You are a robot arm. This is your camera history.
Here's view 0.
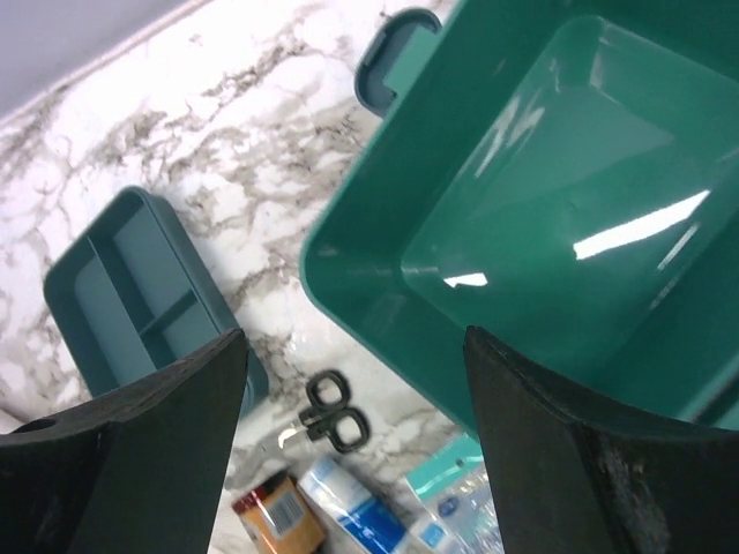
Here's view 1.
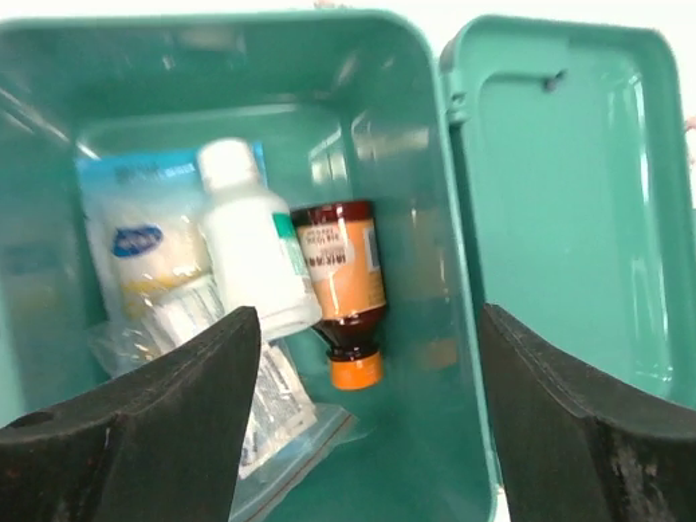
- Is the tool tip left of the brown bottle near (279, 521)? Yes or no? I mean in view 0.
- no
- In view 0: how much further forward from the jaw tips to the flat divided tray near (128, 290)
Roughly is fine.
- roughly 17 centimeters
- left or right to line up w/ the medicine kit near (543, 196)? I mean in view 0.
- right
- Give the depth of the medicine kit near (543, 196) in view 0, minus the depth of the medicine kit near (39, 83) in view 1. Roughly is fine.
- 9 centimeters
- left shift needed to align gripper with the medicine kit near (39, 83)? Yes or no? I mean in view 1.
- yes
